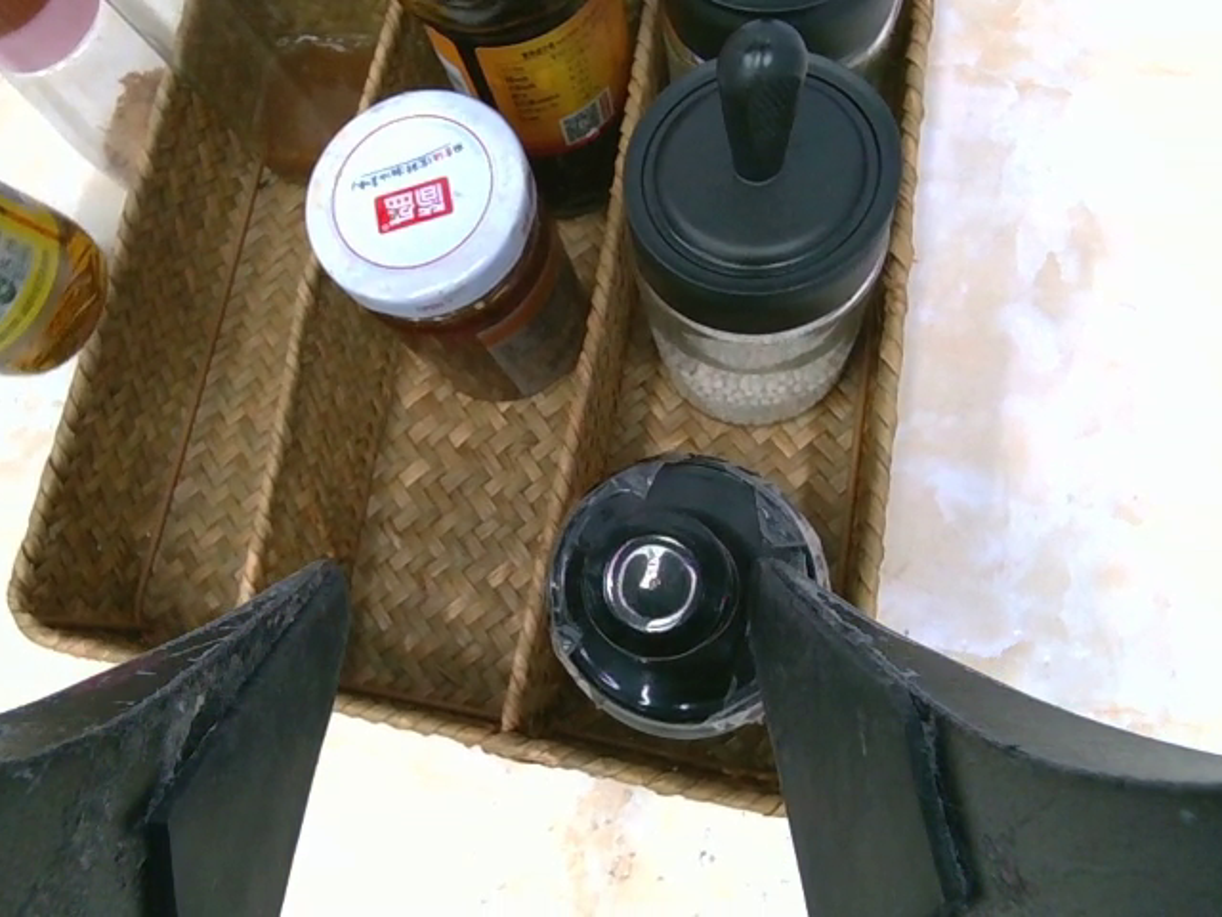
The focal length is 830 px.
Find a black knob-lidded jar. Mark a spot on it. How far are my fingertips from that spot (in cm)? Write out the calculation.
Where the fingertips would meet: at (547, 577), depth ≈ 14.9 cm
Black knob-lidded jar: at (762, 172), depth ≈ 17.6 cm
Forward = object depth - fingertip depth = 17.6 - 14.9 = 2.7 cm
Right of the fingertips ≈ 4.5 cm
Down from the fingertips ≈ -8.3 cm
Distance = sqrt(forward^2 + right^2 + down^2) = sqrt(2.7^2 + 4.5^2 + (-8.3)^2) = 9.8 cm
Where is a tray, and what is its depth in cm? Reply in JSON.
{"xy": [199, 383], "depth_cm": 32.3}
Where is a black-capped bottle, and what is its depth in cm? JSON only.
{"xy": [657, 593], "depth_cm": 15.2}
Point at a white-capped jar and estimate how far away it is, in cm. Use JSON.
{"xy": [422, 182], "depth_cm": 21.5}
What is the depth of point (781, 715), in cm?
12.9
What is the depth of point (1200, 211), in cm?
27.0
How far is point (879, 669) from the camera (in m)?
0.093
